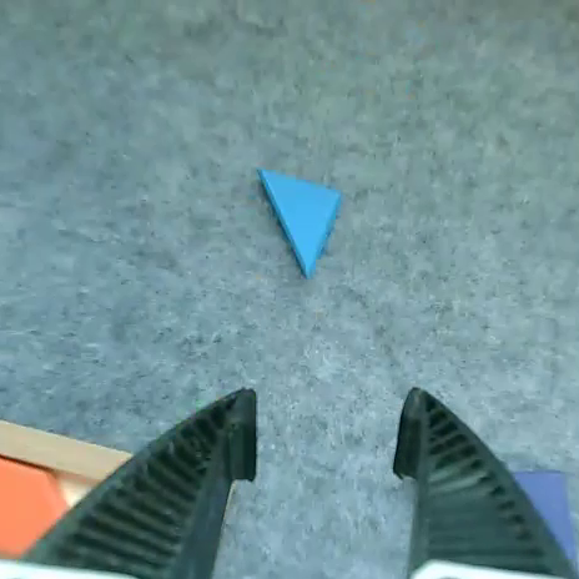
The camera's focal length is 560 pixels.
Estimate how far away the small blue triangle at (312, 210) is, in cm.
21.0
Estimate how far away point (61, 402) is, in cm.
19.6
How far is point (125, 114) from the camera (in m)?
0.23
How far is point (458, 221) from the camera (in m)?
0.22
